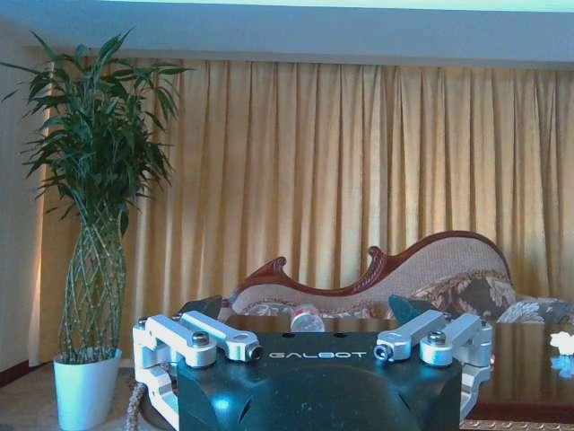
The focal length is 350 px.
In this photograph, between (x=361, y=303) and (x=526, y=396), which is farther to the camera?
(x=361, y=303)

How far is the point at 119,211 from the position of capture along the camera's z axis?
2.108 meters

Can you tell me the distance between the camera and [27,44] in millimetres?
2428

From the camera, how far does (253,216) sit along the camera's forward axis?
2649 millimetres

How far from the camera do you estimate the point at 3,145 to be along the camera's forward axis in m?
2.257

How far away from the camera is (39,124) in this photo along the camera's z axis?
257.4 centimetres

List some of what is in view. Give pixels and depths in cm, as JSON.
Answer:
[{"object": "bottle", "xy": [308, 319], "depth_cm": 69.5}]

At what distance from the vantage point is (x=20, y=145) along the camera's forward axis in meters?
2.402

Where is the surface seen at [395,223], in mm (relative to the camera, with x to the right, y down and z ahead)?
(815, 25, 2680)

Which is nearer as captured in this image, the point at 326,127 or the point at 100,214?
the point at 100,214

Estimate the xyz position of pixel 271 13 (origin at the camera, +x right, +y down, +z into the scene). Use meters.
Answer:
(-0.098, -1.167, 1.983)

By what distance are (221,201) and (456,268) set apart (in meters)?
1.649

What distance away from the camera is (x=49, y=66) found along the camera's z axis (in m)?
2.596

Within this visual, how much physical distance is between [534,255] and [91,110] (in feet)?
10.210

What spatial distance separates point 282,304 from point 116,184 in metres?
1.128

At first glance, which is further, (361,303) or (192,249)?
(192,249)

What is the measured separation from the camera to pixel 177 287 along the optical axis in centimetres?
259.9

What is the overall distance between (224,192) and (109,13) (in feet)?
4.259
